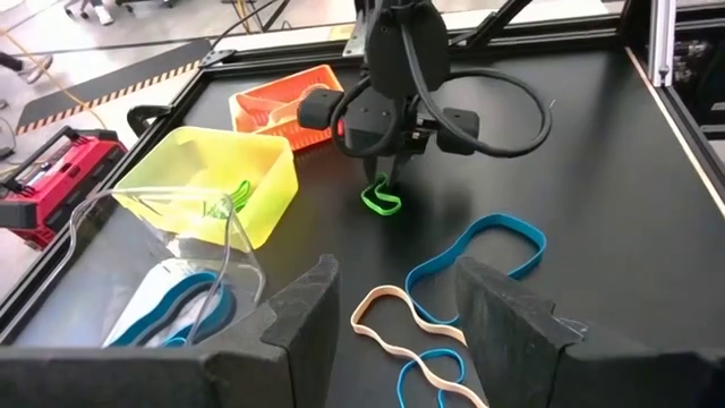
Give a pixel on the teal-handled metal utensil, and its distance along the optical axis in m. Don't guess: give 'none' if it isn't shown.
none

